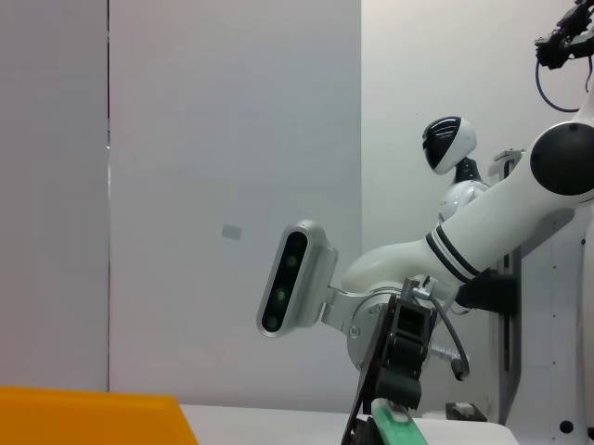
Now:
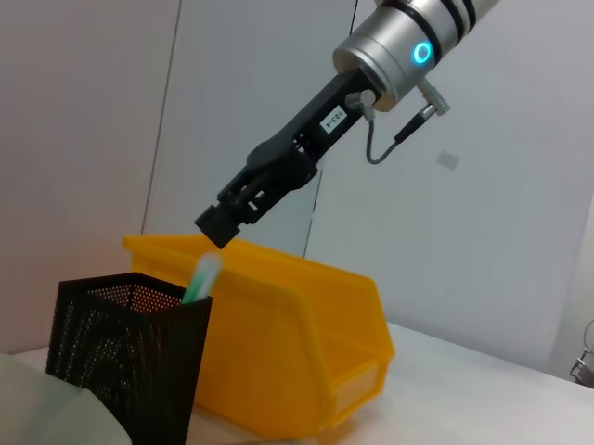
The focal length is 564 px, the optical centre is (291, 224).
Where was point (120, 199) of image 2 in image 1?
out of view
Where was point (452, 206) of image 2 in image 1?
[246, 275]
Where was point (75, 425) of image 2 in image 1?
out of view
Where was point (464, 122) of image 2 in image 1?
[239, 194]
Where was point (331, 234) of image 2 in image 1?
[133, 329]
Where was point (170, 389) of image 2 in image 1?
out of view
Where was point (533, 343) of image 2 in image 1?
[345, 387]
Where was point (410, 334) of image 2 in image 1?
[233, 413]
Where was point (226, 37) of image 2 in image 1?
out of view
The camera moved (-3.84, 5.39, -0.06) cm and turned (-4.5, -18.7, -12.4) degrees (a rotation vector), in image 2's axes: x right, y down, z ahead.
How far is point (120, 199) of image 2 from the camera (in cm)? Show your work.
Match in image 1: out of view, so can't triangulate
Depth by eye ≈ 56.8 cm
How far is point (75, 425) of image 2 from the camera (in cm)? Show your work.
Match in image 1: out of view, so can't triangulate
Depth by eye ≈ 32.1 cm
